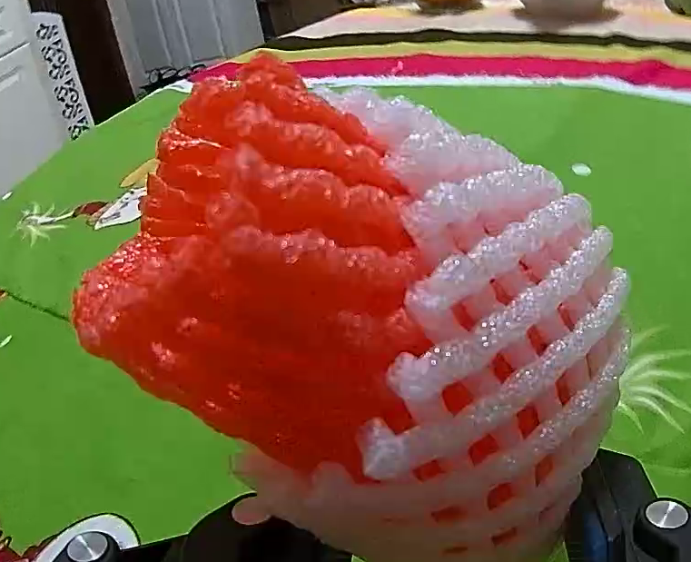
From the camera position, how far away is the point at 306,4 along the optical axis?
375.6 cm

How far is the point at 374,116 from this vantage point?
0.238 ft

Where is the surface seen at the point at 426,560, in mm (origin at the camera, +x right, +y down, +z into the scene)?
(10, 41, 74)

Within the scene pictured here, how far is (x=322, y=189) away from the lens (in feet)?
0.206

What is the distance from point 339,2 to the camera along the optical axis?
369.8cm

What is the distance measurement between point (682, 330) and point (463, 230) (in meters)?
0.164

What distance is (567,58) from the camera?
435 mm

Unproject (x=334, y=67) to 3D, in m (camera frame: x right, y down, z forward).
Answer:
(-0.016, -0.204, 0.514)

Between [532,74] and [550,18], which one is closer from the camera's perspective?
[532,74]

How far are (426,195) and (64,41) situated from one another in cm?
242.9

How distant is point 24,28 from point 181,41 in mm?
1542

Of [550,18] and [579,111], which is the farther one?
[550,18]

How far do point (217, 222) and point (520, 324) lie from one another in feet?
0.125

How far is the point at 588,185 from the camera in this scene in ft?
0.900

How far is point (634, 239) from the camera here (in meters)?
0.233

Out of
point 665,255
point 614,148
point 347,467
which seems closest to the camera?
point 347,467

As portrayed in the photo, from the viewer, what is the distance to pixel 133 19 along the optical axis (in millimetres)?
3005

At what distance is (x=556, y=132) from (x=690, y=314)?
6.90 inches

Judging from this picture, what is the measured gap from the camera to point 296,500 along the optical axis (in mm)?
68

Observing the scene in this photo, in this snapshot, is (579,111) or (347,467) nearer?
(347,467)

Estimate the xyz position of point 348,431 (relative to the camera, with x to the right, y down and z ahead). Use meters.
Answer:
(0.000, 0.017, 0.063)

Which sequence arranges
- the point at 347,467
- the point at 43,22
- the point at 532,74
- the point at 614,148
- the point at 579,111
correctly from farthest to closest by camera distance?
the point at 43,22 → the point at 532,74 → the point at 579,111 → the point at 614,148 → the point at 347,467
